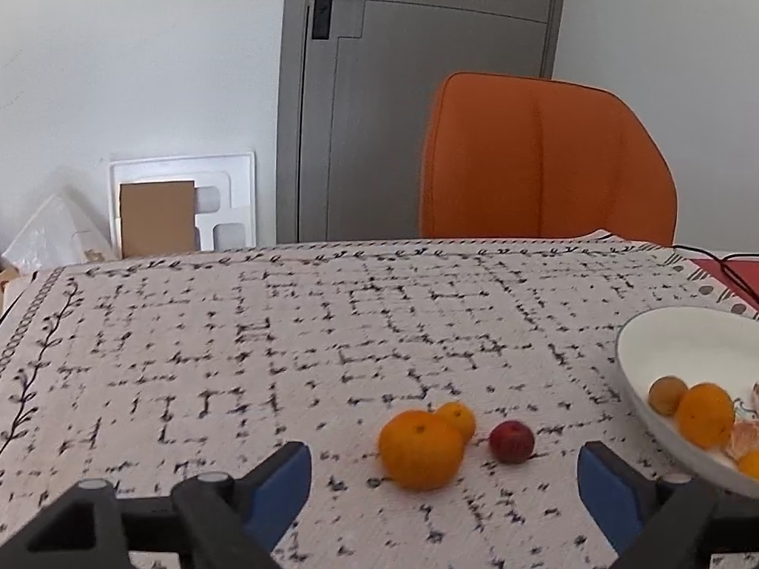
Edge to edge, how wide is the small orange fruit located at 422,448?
The physical width of the small orange fruit located at 422,448 comes out to 0.042 m.
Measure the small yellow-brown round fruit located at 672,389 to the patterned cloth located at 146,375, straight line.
Going straight from the small yellow-brown round fruit located at 672,389 to the patterned cloth located at 146,375 covers 0.337 m.
